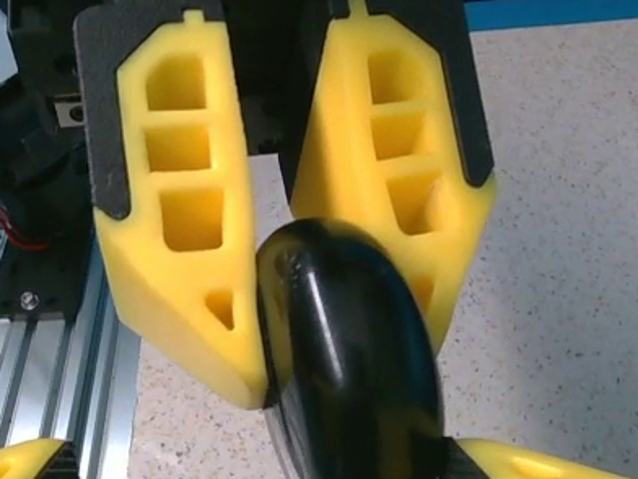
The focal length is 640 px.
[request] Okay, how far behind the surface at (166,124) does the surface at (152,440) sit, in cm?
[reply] 29.6 centimetres
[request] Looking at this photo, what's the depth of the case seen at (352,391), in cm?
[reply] 8.4 centimetres
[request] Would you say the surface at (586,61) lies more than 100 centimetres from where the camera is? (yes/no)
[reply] no
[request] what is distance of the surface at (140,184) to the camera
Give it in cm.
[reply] 9.9 centimetres
